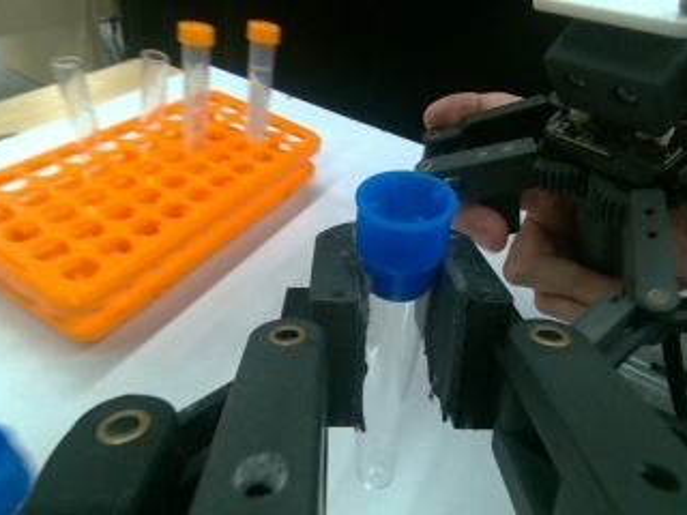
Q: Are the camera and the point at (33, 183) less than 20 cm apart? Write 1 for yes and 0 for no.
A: 0
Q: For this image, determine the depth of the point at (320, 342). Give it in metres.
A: 0.073 m.
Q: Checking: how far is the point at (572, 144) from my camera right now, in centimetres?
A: 17.1 cm.
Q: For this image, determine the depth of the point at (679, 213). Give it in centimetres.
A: 16.0 cm.
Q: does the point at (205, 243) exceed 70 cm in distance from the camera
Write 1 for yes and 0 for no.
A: 0
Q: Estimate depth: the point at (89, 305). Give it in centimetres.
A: 23.2 cm.
